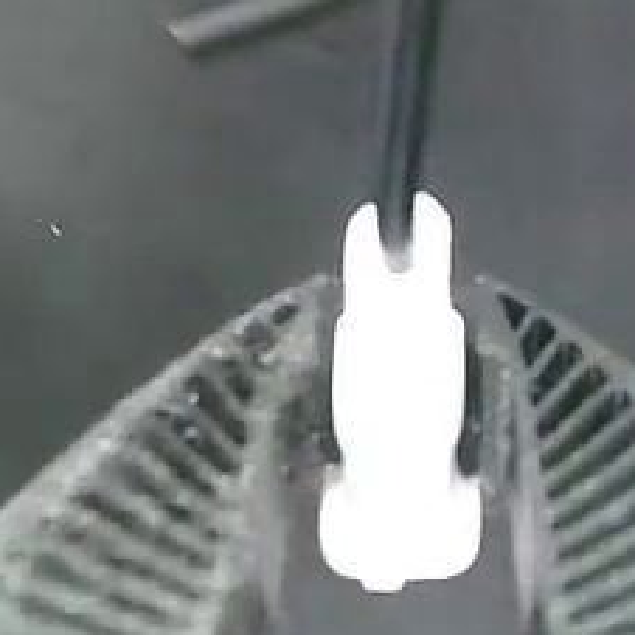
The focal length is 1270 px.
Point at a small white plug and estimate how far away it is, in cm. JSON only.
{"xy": [400, 509], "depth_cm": 12.1}
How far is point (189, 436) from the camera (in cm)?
10.5
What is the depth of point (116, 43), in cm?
24.3
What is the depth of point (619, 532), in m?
0.09
